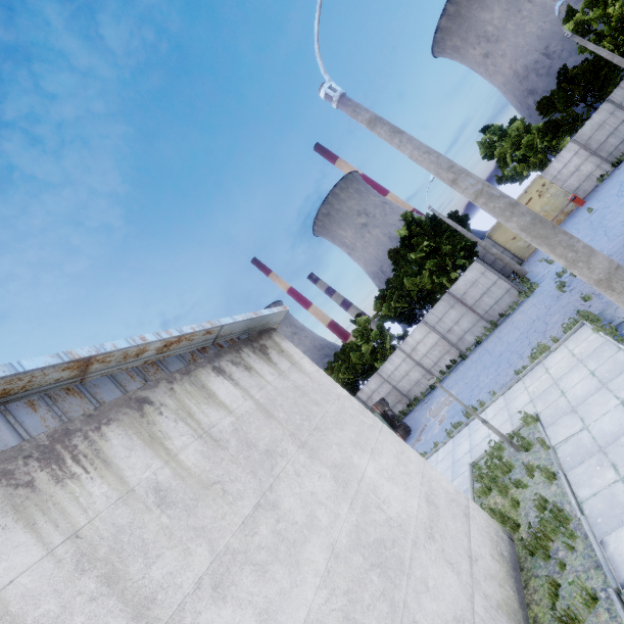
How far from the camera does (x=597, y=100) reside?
2611cm

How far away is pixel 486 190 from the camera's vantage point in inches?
196

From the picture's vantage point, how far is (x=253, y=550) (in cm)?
447

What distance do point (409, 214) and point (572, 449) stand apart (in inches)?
1167

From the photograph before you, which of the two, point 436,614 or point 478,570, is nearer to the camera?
point 436,614

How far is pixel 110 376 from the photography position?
5.38 m

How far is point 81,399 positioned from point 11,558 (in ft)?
6.57

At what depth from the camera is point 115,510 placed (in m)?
3.99

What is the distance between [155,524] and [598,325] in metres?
12.6

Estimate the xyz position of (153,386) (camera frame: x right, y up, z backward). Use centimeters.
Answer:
(-274, -129, -567)

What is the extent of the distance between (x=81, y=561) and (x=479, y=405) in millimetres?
14642

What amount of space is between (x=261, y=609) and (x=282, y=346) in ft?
18.3

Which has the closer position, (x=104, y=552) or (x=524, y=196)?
(x=104, y=552)

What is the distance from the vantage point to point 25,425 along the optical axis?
418 centimetres

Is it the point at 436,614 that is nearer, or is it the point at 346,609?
the point at 346,609

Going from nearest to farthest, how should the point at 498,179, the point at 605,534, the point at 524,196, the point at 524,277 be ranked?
the point at 605,534, the point at 524,277, the point at 524,196, the point at 498,179

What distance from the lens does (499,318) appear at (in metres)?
21.9

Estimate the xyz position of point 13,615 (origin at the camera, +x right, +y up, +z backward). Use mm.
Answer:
(-2707, -2756, -2961)

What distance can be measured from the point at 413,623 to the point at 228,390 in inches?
187

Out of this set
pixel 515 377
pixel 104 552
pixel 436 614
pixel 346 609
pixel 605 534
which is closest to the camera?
pixel 104 552

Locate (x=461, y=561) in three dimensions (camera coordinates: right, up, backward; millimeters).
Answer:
(2920, -4875, -6335)

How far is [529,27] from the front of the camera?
74763 millimetres

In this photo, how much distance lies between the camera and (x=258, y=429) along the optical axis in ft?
20.3
